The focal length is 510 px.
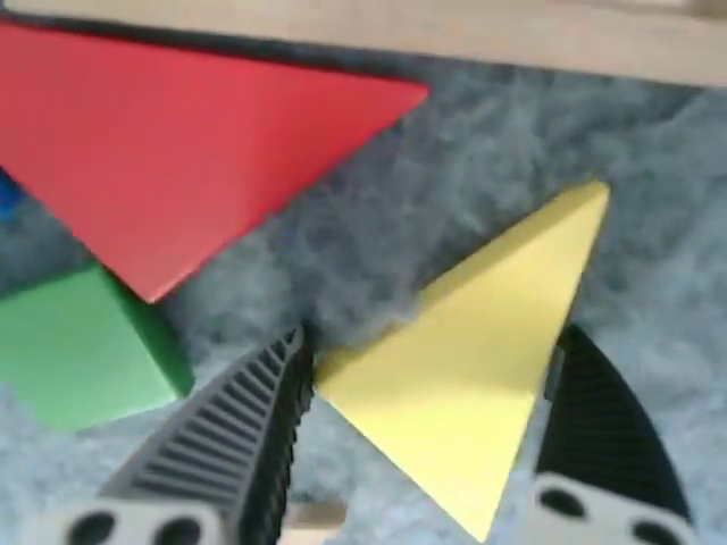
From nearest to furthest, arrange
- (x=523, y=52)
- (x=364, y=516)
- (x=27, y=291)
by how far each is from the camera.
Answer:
1. (x=523, y=52)
2. (x=27, y=291)
3. (x=364, y=516)

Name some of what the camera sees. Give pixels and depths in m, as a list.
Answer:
- wooden tray [454,27]: 0.080 m
- yellow triangle [477,353]: 0.111 m

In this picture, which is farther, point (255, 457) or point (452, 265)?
point (452, 265)

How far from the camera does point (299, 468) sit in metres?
0.135

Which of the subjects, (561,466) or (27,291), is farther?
(27,291)

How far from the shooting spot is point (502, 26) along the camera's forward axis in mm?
79

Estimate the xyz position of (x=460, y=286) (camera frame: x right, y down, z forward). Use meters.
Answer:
(0.020, 0.003, 0.104)

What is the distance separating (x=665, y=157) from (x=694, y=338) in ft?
0.142

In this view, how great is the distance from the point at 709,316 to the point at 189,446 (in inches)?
4.28

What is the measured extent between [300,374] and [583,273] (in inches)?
2.49

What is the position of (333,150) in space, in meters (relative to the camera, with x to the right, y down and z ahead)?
(-0.005, -0.021, 0.089)

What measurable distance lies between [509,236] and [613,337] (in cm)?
3.6

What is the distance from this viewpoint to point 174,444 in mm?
85

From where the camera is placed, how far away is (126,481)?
79 mm

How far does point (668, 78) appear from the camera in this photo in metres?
0.082

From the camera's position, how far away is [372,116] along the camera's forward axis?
8.6 centimetres

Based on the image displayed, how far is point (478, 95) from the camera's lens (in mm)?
93

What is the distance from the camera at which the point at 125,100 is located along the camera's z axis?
0.283ft
